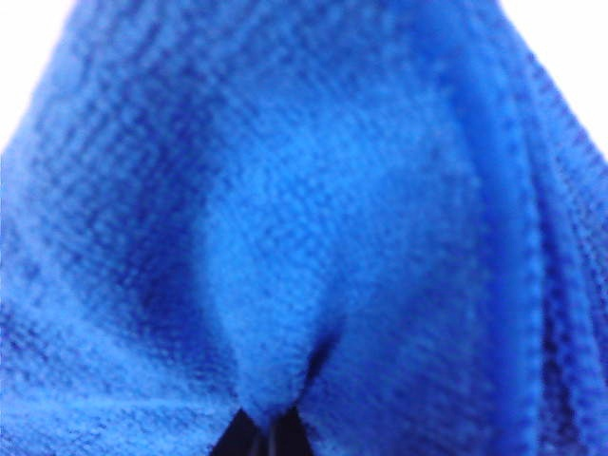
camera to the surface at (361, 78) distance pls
Approx. 74 mm.

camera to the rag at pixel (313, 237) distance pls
Approx. 84 mm.

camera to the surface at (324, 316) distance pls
Approx. 88 mm.

